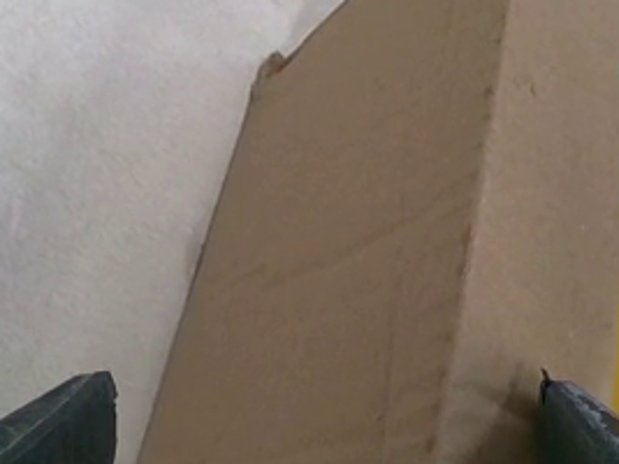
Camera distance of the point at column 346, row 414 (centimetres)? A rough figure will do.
Around 16 cm
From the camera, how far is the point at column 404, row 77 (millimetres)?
Around 201 mm
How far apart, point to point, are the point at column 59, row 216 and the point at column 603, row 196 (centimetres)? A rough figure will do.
Around 15 cm
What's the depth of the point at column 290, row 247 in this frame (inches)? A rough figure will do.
Around 9 in
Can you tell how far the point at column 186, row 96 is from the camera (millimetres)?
Around 295 mm
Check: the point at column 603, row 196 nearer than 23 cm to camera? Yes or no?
Yes
